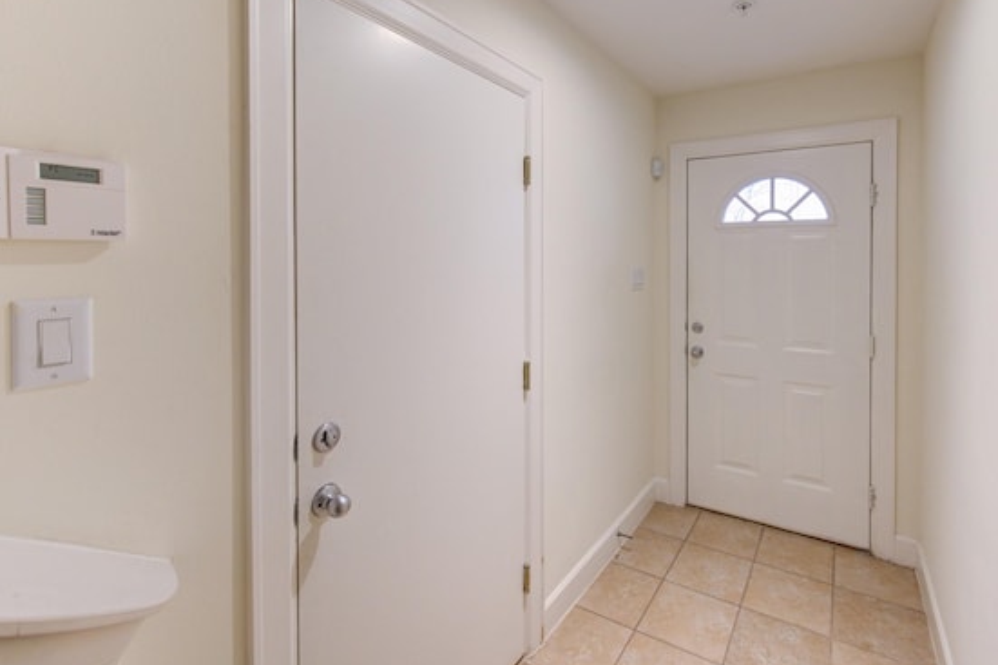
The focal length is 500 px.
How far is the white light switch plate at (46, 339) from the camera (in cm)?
70.9
